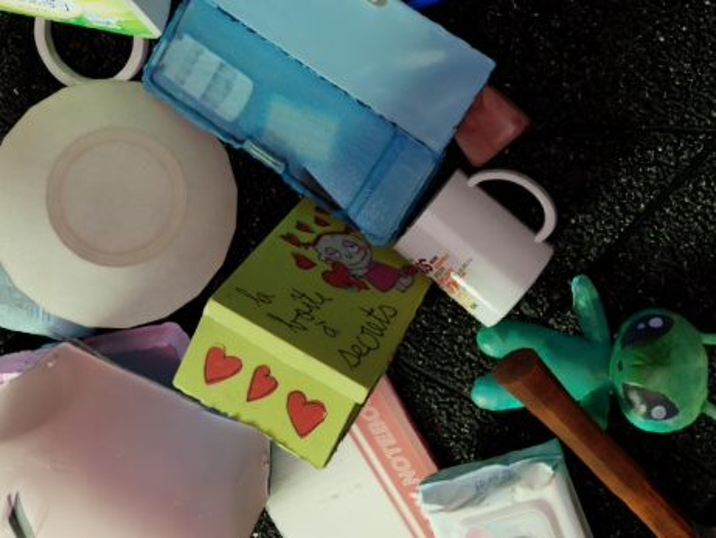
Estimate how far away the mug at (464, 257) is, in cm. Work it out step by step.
Edges: (534, 181), (441, 289)
Real size ~ 10.3 cm
Size in pixels = sqrt((534 - 441)**2 + (289 - 181)**2) = 143 px
Focal length ~ 1430 px
Distance from the camera = focal length * real size / size in pixels = 1430 * 10.3 / 143 = 103.0 cm
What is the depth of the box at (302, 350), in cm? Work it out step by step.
Edges: (354, 229), (242, 422)
Real size ~ 15.6 cm
Size in pixels = sqrt((354 - 242)**2 + (422 - 229)**2) = 223 px
Distance from the camera = focal length * real size / size in pixels = 1430 * 15.6 / 223 = 100.0 cm
